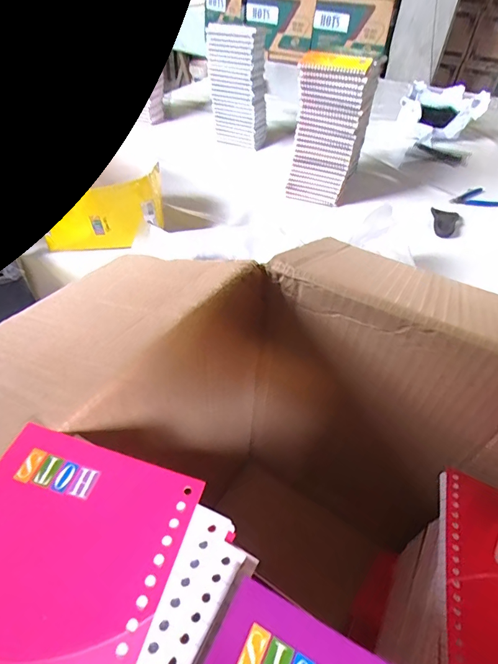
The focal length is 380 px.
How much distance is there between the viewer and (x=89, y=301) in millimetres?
264

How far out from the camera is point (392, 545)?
15.32 inches

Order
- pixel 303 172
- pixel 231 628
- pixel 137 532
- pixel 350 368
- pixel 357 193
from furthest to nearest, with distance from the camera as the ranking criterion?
pixel 357 193
pixel 303 172
pixel 350 368
pixel 137 532
pixel 231 628

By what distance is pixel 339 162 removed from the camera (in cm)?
82.8

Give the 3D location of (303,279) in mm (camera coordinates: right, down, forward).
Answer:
(36, -34, 248)

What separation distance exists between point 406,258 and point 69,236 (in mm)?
609

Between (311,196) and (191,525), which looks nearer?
(191,525)

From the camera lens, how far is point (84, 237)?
70.2 cm

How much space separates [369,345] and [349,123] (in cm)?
67.1

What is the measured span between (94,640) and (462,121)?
57.69 inches

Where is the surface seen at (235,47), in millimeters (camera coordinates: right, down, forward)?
(-35, -707, 952)

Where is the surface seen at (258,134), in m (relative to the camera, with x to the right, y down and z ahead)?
(0.028, -0.571, 1.109)

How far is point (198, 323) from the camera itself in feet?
0.74

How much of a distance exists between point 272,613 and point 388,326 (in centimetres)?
16.7

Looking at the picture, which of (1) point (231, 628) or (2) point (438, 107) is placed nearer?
(1) point (231, 628)

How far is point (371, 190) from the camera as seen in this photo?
1001mm

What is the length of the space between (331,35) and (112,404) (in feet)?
8.19

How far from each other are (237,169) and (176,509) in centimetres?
114.3

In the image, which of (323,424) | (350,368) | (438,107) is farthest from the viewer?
(438,107)

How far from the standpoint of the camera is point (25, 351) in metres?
0.23

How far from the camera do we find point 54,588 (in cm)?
13.0

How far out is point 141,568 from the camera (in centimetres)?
13.5

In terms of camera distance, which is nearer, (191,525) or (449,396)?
(191,525)
